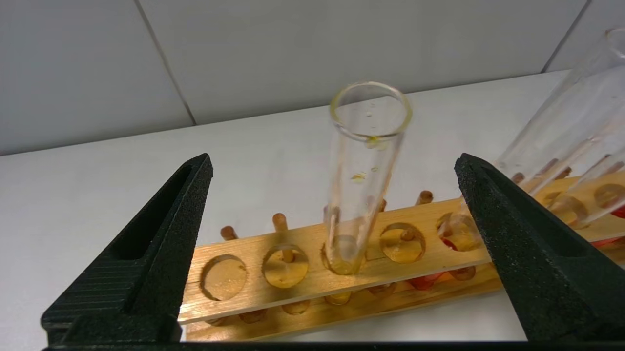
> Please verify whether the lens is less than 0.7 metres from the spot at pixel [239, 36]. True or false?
True.
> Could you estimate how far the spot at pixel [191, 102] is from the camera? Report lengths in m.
~0.326 metres.
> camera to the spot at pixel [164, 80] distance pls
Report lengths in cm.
~30.1 centimetres.
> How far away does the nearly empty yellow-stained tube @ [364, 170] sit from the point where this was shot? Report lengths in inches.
~3.1 inches.
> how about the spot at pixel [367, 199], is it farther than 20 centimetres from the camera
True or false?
False.
